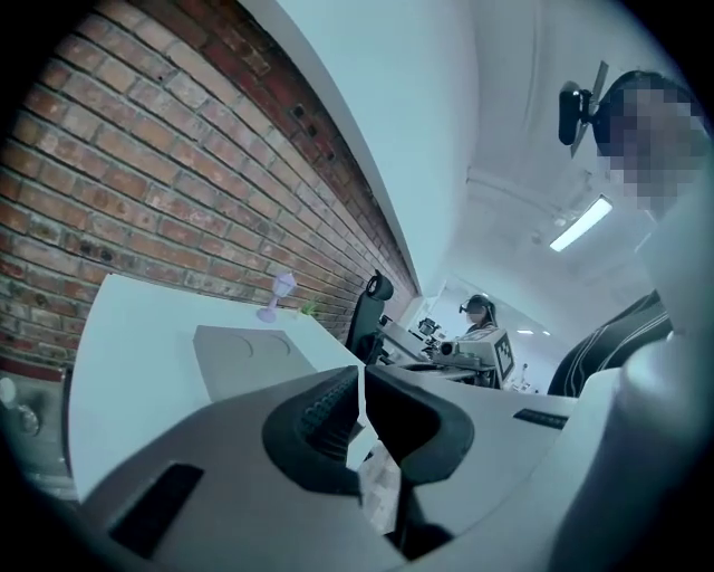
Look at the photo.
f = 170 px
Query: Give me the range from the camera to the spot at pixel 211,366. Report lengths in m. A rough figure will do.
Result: 0.20 m
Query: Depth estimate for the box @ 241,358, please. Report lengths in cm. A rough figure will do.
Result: 27 cm
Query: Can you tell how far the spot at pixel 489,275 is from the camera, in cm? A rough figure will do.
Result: 261 cm
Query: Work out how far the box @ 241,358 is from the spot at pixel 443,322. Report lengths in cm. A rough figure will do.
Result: 469 cm
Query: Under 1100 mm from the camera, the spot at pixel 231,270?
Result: yep
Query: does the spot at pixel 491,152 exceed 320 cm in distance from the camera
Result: nope
